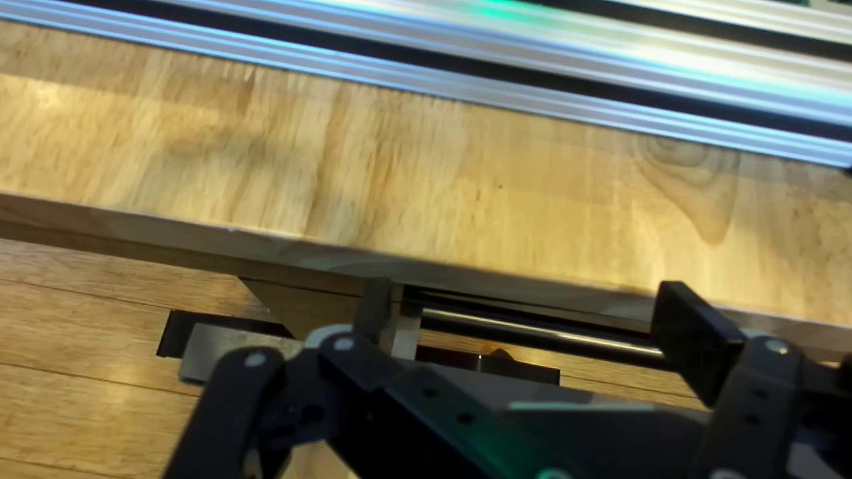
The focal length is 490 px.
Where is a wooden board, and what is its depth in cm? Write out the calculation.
Location: (182, 152)
Edge pixels: (406, 281), (437, 99)
Size in pixels = √((437 − 406)² + (281 − 99)²) = 185 px
Real size ≈ 7.0 cm
Depth = focal length × real size ÷ size in pixels = 490 × 7.0 ÷ 185 = 18.5 cm
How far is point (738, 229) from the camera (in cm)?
17.6
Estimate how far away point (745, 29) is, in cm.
16.4
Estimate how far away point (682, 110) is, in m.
0.174
